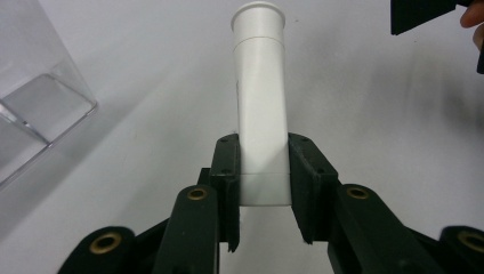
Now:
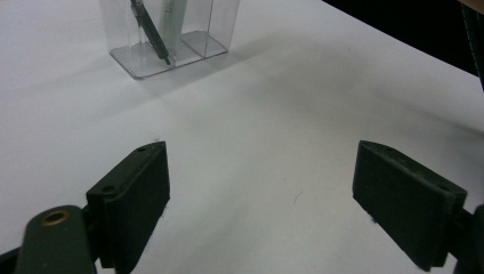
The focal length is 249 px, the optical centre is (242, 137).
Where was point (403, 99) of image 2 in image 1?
[385, 95]
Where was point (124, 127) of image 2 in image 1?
out of view
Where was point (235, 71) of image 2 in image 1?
[111, 149]
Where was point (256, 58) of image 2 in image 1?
[148, 102]
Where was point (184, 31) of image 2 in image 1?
out of view
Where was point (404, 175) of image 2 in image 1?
on the gripper
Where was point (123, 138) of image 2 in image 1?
out of view
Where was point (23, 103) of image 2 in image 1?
out of view
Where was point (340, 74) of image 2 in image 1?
[289, 81]
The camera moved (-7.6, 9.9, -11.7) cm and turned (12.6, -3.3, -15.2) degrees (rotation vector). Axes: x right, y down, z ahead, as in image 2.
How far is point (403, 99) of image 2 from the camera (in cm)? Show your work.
Same point in image 1: (385, 95)
Lens distortion: small
With the camera's turn undone = (385, 95) rotated by (-12.6, 3.3, 15.2) degrees = (404, 191)
Parallax in y = 191 - 99 = 92 px
Pixels from centre = 191 - 137 = 54 px
Depth = (focal length * move down - pixels from centre * move ahead) / parallax = (249 * 9.9 - 54 * (-11.7)) / 92 = (2465.1 - (-631.8)) / 92 = 3096.9 / 92 = 33.7 cm
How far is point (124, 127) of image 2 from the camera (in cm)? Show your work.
Same point in image 1: out of view, so can't triangulate
Depth: about 19.8 cm
